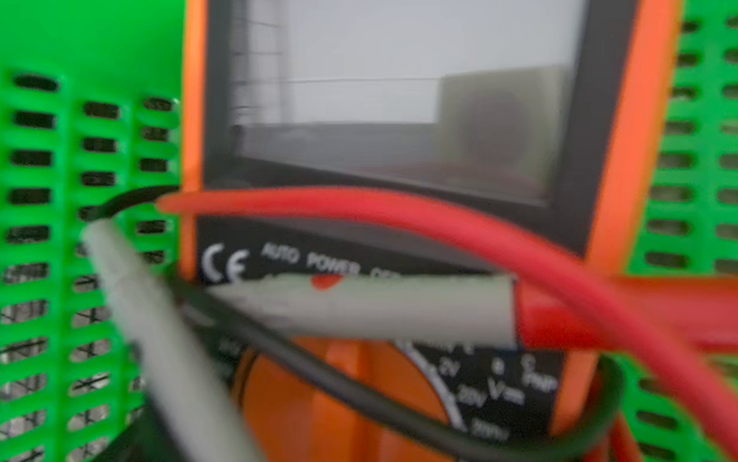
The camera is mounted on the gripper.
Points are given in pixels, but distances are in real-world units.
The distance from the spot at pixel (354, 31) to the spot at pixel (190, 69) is 3 centimeters.
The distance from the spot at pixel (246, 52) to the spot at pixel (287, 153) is 2 centimeters.
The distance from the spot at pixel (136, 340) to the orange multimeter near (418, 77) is 6 centimeters.
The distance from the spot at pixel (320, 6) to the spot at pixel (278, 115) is 2 centimeters.
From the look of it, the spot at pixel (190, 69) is 7 centimeters from the camera.
